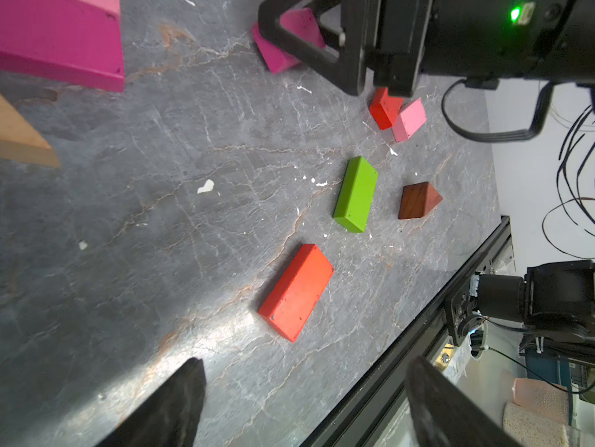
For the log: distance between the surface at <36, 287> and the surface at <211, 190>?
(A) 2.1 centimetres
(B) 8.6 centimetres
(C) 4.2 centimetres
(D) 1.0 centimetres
(B)
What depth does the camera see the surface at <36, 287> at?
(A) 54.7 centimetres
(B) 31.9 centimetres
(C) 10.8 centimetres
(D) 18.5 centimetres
(C)
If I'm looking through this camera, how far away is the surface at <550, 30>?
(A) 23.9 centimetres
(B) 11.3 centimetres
(B)
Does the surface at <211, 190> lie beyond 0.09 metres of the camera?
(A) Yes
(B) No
(A)
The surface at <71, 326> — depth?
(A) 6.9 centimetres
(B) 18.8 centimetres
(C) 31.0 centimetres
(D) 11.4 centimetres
(D)
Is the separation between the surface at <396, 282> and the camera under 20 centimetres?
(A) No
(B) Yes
(A)
